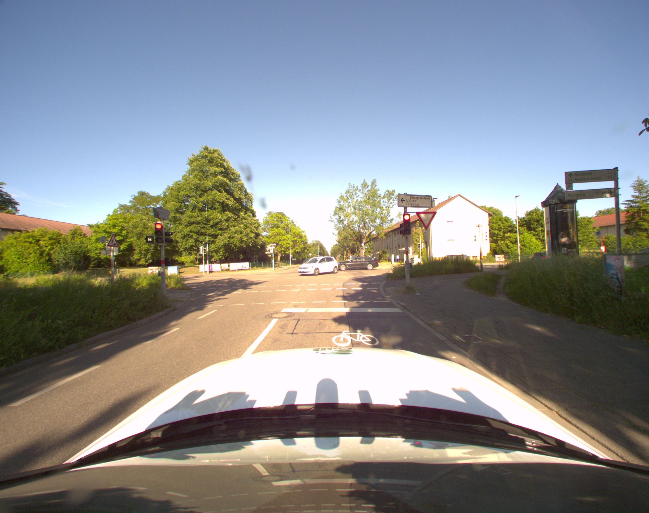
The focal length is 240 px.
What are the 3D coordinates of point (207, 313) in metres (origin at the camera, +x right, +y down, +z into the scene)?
(-3.53, 1.66, 7.04)

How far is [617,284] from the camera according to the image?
4.96 m

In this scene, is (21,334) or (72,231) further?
(72,231)

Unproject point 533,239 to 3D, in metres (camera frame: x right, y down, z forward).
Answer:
(27.38, -2.00, 32.49)

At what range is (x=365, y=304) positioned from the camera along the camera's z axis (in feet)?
25.1

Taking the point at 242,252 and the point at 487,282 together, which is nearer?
the point at 487,282

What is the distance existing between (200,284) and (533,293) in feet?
57.2

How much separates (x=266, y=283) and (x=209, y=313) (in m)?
7.65

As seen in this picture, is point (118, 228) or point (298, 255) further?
point (298, 255)

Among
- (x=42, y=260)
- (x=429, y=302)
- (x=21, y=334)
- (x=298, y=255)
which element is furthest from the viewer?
(x=298, y=255)

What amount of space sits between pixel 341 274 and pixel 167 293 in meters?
13.6

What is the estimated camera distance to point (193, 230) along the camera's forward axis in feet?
94.5

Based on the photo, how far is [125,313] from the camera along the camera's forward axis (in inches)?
238

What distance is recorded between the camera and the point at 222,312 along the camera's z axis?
23.1 ft

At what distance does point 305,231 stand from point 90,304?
159 feet

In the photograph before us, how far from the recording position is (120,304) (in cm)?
610

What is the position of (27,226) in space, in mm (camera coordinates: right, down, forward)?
(-48913, -4613, 39380)

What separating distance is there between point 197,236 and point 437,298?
2907 centimetres

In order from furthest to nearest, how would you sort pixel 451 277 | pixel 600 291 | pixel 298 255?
pixel 298 255, pixel 451 277, pixel 600 291

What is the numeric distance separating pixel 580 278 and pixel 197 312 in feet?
34.2

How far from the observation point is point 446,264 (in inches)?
582

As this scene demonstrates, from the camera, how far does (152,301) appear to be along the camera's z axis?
7447 mm

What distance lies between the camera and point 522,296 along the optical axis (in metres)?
6.59
